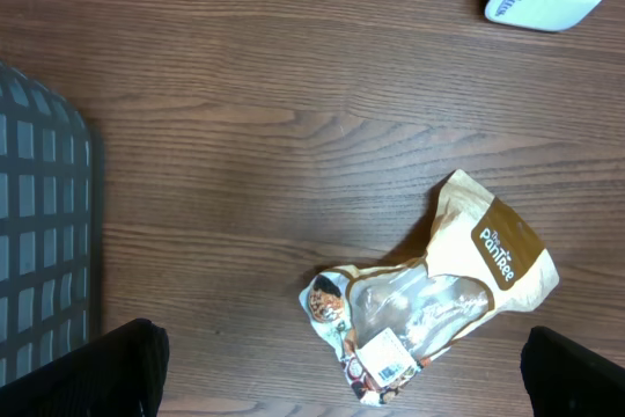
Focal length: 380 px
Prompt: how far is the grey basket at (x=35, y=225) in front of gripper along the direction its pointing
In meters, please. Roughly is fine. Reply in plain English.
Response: The fingertips would draw even with the grey basket at (x=35, y=225) after a forward move of 0.14 m.

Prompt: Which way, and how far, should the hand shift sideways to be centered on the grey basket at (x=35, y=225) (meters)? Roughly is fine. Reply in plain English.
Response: The lateral move that lines the hand up with the grey basket at (x=35, y=225) is 0.20 m left.

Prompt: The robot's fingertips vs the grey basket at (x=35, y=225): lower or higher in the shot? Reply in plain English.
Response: In the shot, the robot's fingertips appear lower than the grey basket at (x=35, y=225).

